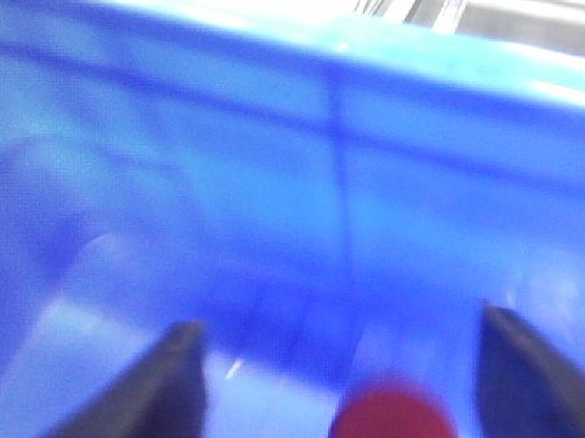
20 inches — is point (509, 226) closer than that to the camera? Return a boolean.
True
distance camera point (344, 80)
Roughly is fine.
6 inches
What's the camera's distance to point (497, 354)? Roughly is fine.
4 inches
For my depth test, please say which of point (288, 279) and point (276, 211) is the farther object.
Point (288, 279)
How far off is point (345, 196) from whoever took this picture? Roughly is fine.
8 inches
How far away does point (61, 369) sit from the point where this was shot? Roughly is fine.
11 inches
